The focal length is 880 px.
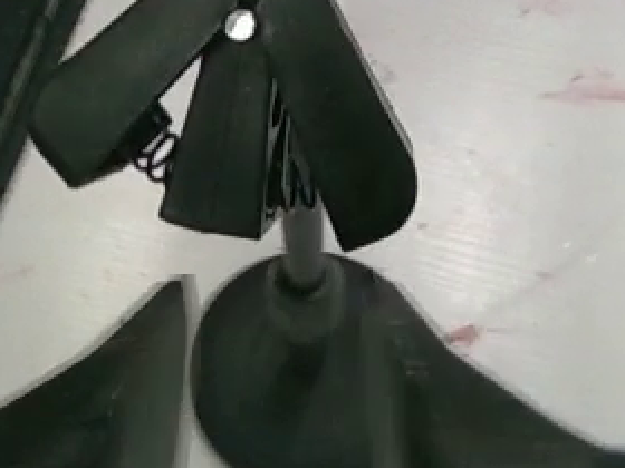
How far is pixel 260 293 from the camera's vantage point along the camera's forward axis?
1.335 ft

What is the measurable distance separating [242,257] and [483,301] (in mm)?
116

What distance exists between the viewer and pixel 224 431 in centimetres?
38.5

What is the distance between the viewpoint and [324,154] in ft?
0.405

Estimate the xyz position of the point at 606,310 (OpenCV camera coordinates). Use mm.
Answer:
(138, 36, 412)

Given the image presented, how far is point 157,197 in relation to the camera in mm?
435

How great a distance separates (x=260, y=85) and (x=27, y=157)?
1.131ft

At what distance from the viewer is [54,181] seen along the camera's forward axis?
1.439ft

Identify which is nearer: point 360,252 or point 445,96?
point 360,252

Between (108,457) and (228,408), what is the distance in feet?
0.984

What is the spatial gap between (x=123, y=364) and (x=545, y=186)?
0.360m

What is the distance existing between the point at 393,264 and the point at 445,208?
3.9cm

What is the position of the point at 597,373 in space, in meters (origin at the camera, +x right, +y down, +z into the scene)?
(0.130, 0.063, 0.402)

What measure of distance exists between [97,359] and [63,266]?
32.7cm

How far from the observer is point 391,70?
1.508ft

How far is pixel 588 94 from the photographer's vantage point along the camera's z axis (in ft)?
1.485

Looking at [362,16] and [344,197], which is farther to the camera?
[362,16]

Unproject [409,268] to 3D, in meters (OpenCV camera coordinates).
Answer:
(0.046, 0.016, 0.420)

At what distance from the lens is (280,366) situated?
392 millimetres

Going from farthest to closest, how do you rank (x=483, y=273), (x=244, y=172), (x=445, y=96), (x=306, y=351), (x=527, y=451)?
(x=445, y=96)
(x=483, y=273)
(x=306, y=351)
(x=244, y=172)
(x=527, y=451)

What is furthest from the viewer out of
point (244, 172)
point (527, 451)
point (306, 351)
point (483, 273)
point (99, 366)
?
point (483, 273)

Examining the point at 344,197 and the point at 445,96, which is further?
the point at 445,96

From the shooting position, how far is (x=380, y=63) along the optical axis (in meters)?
0.461
